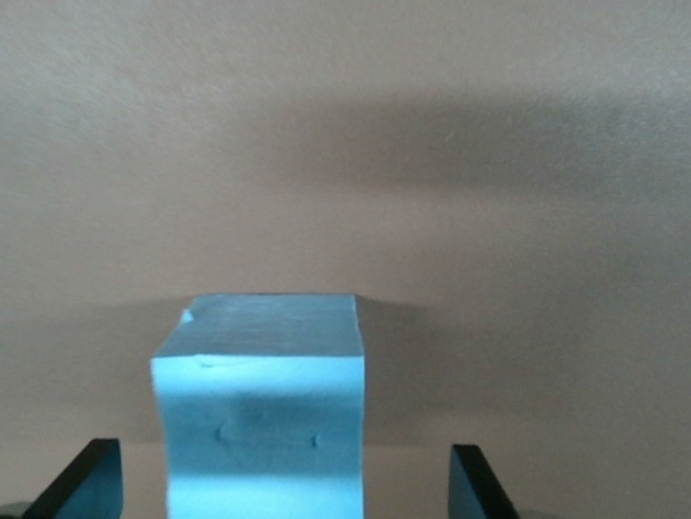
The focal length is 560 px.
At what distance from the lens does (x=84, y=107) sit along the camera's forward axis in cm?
19.0

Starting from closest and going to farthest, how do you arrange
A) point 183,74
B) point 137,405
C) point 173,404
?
point 173,404
point 183,74
point 137,405

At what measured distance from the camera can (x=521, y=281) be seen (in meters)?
0.212

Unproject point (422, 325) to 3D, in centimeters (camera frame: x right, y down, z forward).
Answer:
(2.9, 2.5, 21.5)

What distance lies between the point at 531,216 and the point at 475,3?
76 mm

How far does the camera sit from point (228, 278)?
0.208 m

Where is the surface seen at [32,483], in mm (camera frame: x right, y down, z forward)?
(-132, 94, 226)

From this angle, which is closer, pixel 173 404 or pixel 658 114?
pixel 173 404

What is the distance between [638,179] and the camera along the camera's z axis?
205 mm

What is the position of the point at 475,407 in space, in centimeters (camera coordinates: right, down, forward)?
(5.2, 5.9, 22.5)

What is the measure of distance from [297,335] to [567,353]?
0.114 m

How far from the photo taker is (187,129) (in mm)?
194

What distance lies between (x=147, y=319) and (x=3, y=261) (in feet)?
0.188

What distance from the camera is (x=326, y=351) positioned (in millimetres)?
160

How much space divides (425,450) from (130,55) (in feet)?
0.612

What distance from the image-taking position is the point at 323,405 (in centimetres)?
15.9

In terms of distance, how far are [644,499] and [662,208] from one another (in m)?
0.124

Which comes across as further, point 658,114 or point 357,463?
point 658,114

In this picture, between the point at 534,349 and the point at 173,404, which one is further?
the point at 534,349

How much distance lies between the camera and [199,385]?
0.511 ft

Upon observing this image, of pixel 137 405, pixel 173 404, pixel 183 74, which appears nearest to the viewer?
pixel 173 404

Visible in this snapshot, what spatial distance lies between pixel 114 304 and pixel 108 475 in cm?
8.3

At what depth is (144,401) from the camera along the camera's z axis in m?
0.219
